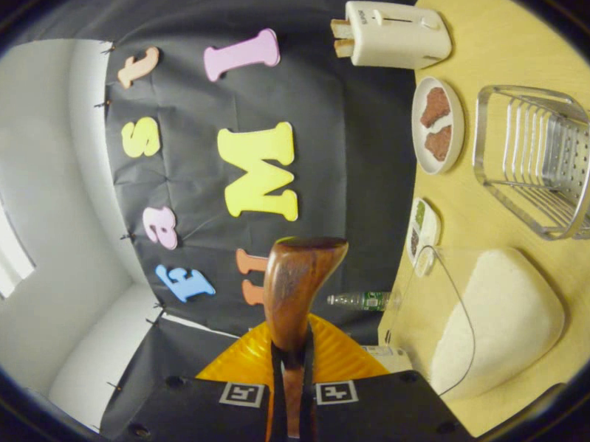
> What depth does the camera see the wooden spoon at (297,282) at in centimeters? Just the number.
9.2
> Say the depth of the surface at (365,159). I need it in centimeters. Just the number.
66.4
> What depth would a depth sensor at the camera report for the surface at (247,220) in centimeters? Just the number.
88.8
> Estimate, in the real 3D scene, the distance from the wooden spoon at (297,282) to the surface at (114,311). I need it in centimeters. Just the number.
228.9
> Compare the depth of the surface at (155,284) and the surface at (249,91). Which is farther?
surface at (155,284)
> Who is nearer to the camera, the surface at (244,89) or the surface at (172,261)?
surface at (244,89)
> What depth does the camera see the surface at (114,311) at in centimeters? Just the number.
148.3
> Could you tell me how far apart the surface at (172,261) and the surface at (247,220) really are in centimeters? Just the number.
55.4
